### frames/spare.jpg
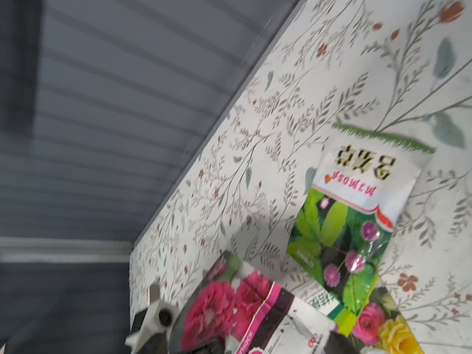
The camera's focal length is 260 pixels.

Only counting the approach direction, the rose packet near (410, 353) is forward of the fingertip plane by 68 millimeters.
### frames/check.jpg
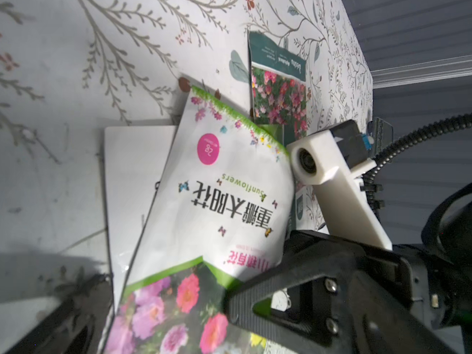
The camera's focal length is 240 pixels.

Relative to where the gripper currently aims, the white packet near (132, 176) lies 41 millimeters left and 29 millimeters up.
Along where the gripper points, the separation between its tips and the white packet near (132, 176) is 29 millimeters.
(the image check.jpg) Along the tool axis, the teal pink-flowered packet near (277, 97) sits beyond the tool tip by 153 millimeters.
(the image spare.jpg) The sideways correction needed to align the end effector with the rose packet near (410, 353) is 122 millimeters right.
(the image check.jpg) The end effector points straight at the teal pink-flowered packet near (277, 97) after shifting 48 millimeters right and 27 millimeters up.
